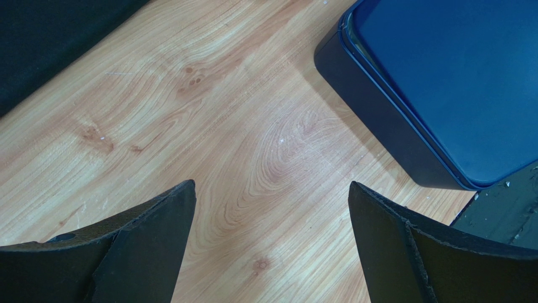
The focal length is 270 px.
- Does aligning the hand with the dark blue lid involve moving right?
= Yes.
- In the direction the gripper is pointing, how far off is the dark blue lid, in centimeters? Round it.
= 12
